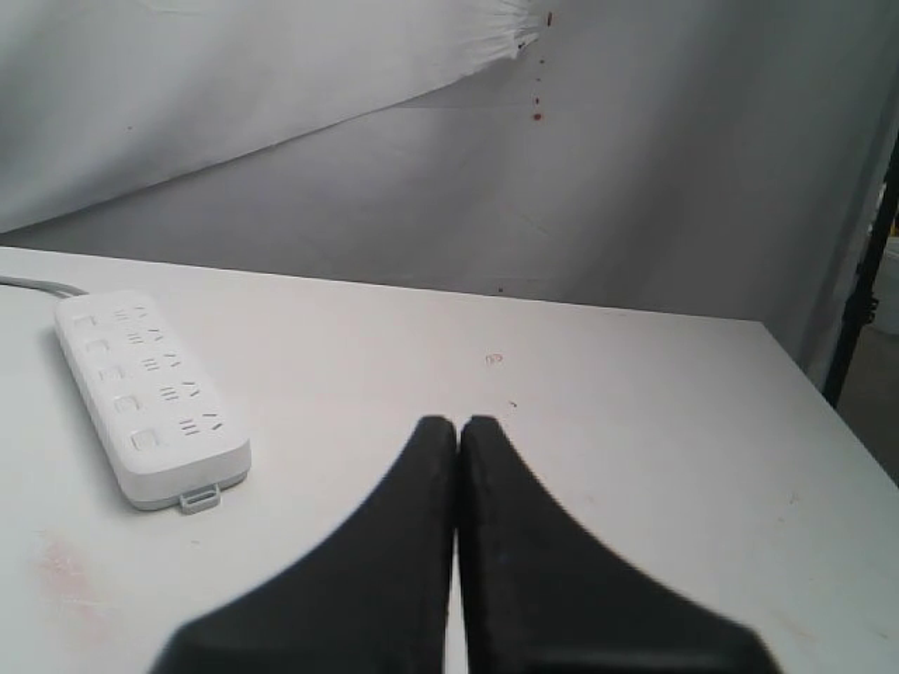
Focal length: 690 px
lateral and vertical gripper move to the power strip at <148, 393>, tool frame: Left: 19 cm / down: 13 cm
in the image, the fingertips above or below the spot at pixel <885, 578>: Above
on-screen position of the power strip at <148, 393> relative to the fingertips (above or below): Above
